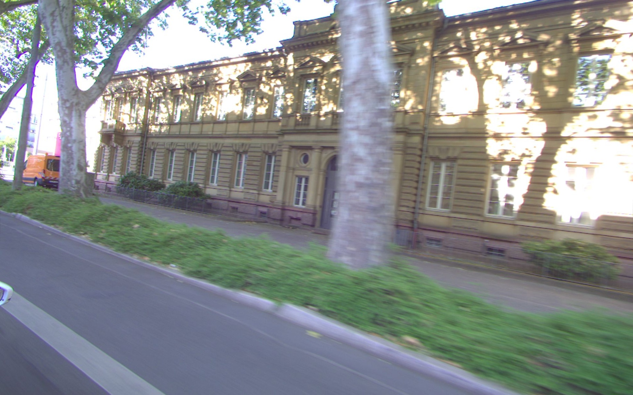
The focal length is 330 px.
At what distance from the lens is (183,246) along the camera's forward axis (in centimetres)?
644

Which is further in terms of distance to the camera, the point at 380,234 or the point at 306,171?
the point at 306,171

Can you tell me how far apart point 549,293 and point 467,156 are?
7111 mm

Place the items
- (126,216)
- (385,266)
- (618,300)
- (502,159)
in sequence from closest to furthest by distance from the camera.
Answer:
1. (385,266)
2. (126,216)
3. (618,300)
4. (502,159)

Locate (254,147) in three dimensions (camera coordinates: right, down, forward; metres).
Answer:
(-4.03, -3.63, 20.68)

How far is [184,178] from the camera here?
79.7 feet

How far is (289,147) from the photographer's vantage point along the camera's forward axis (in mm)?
18202

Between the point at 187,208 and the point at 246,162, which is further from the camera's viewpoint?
the point at 246,162

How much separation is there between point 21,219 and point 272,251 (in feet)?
28.1

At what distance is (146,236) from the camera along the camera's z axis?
22.7 ft

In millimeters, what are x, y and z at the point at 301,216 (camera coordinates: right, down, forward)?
(-915, 531, 17772)

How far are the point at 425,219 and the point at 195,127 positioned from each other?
57.6ft

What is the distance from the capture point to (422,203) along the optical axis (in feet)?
49.5

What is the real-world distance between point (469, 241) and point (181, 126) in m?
21.3

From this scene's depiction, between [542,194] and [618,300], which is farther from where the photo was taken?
[542,194]

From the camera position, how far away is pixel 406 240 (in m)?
14.6

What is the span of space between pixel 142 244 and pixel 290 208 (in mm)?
11570

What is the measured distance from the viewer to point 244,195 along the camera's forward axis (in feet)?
68.1

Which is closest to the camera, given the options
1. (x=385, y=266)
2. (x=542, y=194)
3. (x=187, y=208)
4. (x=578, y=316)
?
(x=385, y=266)

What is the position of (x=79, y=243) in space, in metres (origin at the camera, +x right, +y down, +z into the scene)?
(-5.42, 0.81, 7.41)

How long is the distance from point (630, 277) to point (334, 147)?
41.5ft

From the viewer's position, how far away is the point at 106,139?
2882cm

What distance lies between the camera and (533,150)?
12.9m
